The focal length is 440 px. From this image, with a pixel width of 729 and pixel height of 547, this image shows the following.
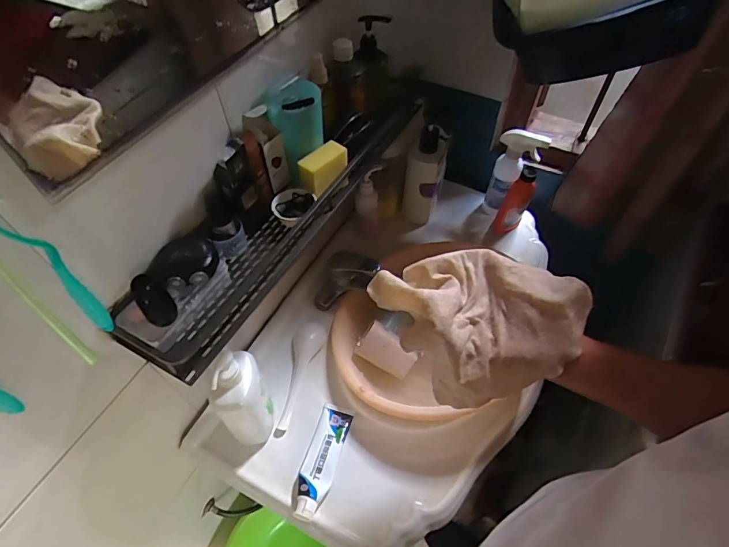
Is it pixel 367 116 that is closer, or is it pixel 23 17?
pixel 367 116

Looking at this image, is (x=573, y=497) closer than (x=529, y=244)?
Yes

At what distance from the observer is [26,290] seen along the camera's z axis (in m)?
0.30

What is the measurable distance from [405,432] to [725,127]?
0.70 m

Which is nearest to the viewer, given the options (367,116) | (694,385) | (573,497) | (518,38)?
(573,497)

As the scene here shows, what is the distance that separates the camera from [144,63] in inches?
41.80

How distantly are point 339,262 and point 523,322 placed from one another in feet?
1.36

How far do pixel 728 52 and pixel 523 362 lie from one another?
562mm

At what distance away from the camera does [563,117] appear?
100.0 centimetres

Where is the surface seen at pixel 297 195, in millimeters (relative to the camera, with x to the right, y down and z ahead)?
(-92, -108, 609)

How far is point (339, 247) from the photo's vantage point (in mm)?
960

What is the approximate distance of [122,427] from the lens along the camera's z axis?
121.6 centimetres

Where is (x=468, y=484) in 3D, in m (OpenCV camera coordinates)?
(0.161, 0.329, 0.690)

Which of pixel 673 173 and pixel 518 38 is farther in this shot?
pixel 673 173

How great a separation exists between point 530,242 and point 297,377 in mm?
573

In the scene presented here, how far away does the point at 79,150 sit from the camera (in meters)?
0.66

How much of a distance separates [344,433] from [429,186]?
505 mm

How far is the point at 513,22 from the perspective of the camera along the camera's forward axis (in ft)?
2.01

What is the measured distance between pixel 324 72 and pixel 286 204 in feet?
0.65

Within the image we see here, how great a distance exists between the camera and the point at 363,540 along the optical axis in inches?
25.09

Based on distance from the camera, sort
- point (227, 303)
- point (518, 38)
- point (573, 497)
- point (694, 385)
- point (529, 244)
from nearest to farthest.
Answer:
point (573, 497) → point (694, 385) → point (227, 303) → point (518, 38) → point (529, 244)

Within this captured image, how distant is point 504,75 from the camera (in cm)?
105.4

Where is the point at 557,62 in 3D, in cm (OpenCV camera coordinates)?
(27.9, -30.4, 63.9)
